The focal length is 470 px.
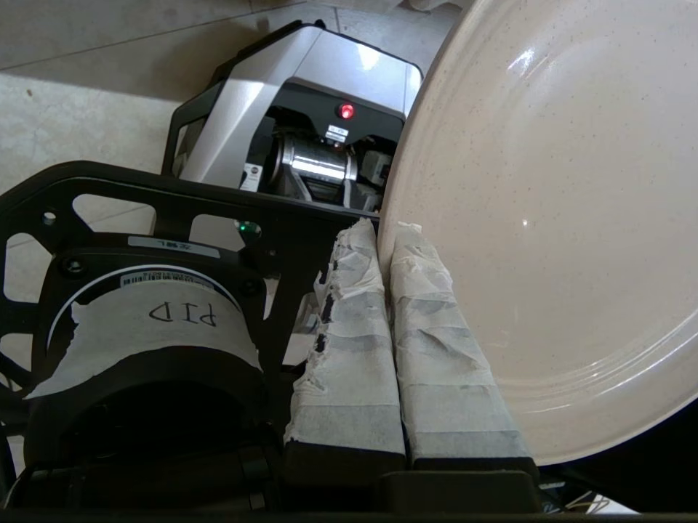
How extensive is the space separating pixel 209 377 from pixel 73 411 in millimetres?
42

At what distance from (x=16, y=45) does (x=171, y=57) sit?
0.276m

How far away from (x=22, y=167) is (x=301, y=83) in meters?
0.618

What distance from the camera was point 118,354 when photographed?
0.148 meters

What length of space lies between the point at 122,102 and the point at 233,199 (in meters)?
0.907

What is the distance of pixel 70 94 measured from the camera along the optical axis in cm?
93.4

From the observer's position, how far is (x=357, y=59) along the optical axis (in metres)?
0.847

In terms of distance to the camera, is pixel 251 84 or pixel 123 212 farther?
pixel 123 212

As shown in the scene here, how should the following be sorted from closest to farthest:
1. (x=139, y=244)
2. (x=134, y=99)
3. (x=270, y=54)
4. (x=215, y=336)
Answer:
(x=215, y=336)
(x=139, y=244)
(x=270, y=54)
(x=134, y=99)

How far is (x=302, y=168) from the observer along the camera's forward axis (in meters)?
0.936

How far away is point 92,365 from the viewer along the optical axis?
0.477ft

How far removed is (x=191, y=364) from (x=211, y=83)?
80.6cm

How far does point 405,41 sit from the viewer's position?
3.763 feet

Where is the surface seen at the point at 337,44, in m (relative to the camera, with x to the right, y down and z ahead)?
(-0.019, -0.379, 0.823)

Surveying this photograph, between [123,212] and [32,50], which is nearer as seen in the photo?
[32,50]

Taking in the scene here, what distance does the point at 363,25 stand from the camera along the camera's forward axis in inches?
42.89

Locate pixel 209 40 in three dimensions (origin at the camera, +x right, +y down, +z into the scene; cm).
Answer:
(-29.1, -46.3, 98.1)

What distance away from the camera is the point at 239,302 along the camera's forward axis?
0.738ft

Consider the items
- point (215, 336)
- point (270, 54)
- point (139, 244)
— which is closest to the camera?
point (215, 336)

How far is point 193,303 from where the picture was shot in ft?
0.587

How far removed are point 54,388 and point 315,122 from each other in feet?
2.620

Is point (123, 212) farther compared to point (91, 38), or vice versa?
point (123, 212)

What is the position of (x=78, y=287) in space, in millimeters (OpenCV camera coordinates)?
(-111, 11, 191)
